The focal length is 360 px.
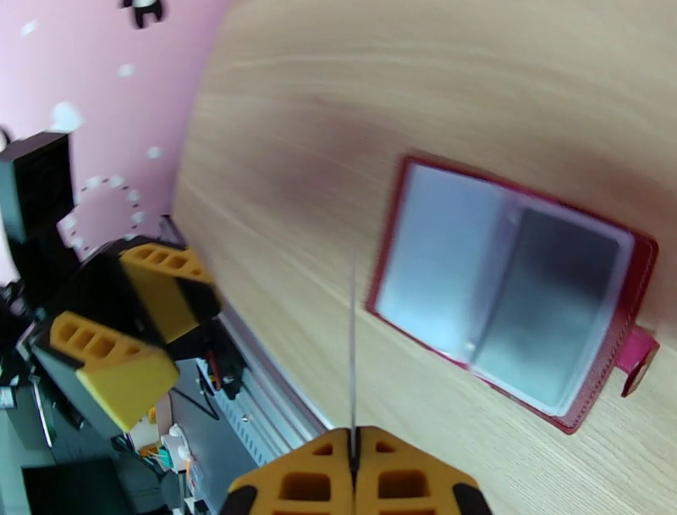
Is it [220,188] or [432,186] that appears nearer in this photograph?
[432,186]

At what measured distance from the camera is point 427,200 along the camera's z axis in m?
0.20

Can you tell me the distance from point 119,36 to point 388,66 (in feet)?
1.74

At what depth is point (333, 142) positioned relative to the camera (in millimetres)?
265

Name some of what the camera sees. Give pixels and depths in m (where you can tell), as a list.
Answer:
- card holder (516, 296): 0.161 m
- credit card (353, 339)

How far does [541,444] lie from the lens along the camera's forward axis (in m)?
0.15

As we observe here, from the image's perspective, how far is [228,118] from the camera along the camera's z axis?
404 mm

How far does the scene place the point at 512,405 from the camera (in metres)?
0.17

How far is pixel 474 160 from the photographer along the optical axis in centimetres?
18.4

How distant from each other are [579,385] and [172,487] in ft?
4.51

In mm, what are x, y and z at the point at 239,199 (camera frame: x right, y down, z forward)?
(-124, -74, 377)

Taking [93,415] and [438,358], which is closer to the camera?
[93,415]

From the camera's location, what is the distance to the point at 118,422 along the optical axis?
0.11 metres

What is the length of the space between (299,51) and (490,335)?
301 mm

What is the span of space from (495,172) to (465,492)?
16.0 cm

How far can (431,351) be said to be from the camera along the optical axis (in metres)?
0.20

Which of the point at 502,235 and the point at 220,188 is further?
the point at 220,188

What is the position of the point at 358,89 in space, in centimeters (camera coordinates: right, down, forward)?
(0.5, -13.3, 24.4)
